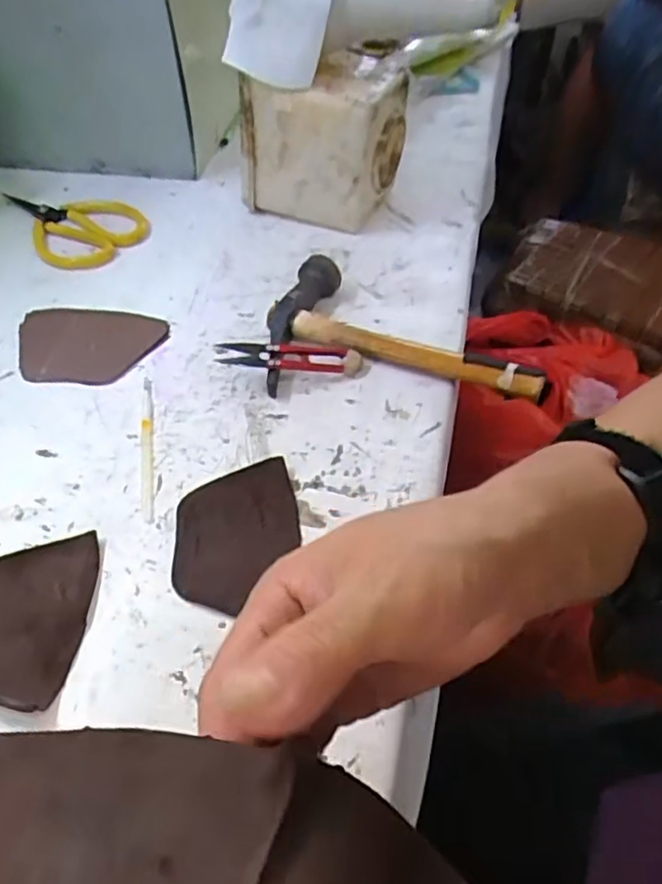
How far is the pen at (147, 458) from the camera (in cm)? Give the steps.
Opposite edges: (146, 378), (148, 522)
Physical span across the view ≈ 9.7 cm
Span in pixels = √((148 - 146)² + (522 - 378)²) = 144 px
Focal length ≈ 650 px
Depth = focal length × physical span / span in pixels = 650 × 9.7 / 144 = 43.8 cm
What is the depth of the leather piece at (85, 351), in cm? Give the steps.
Opposite edges: (19, 329), (169, 337)
Physical span across the view ≈ 11.8 cm
Span in pixels = √((169 - 19)² + (337 - 329)²) = 150 px
Depth = focal length × physical span / span in pixels = 650 × 11.8 / 150 = 51.1 cm
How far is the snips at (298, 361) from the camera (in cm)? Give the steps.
Opposite edges: (217, 351), (363, 361)
Physical span across the view ≈ 10.5 cm
Span in pixels = √((363 - 217)² + (361 - 351)²) = 146 px
Depth = focal length × physical span / span in pixels = 650 × 10.5 / 146 = 46.7 cm
